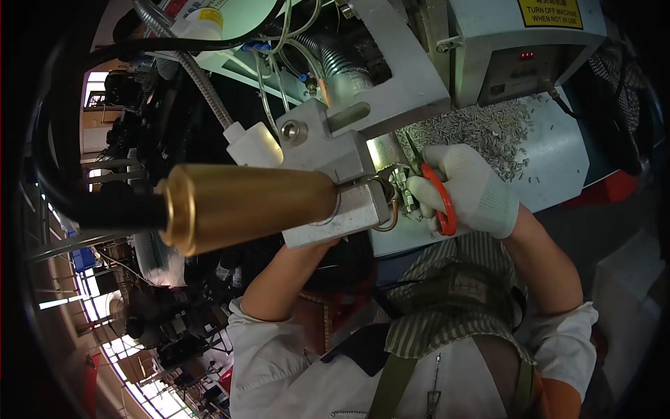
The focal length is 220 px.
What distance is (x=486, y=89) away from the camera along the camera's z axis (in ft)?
0.564

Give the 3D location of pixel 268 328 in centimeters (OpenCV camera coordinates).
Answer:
(-11.5, 17.0, 26.1)

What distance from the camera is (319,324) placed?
70.0cm

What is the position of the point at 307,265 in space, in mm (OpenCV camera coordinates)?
(-51, 68, 258)

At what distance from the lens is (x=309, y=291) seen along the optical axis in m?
0.680

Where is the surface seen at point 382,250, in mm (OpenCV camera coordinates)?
(47, 53, 288)

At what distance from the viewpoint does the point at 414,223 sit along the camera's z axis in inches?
10.36

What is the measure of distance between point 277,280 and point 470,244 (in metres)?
0.379

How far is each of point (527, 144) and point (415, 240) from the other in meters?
0.197

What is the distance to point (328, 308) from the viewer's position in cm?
67.5

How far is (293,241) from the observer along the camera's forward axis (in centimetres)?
23.8

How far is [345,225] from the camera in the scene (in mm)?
233

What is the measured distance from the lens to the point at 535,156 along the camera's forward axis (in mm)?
183

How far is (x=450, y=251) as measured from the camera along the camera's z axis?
15.95 inches

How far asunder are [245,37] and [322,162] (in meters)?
0.088

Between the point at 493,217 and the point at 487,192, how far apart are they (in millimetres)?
22
